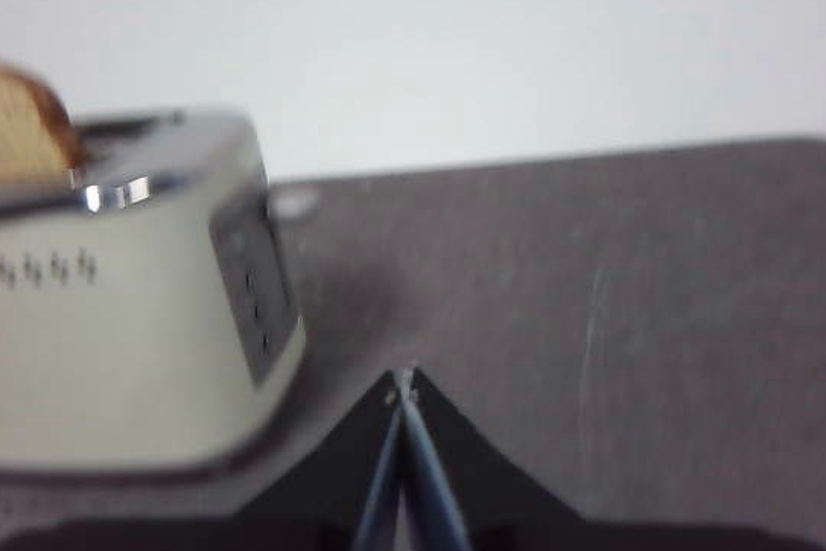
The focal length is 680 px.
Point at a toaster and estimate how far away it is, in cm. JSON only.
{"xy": [105, 321], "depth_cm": 32.9}
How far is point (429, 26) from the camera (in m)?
0.722
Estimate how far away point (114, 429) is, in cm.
36.1
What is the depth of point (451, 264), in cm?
58.2
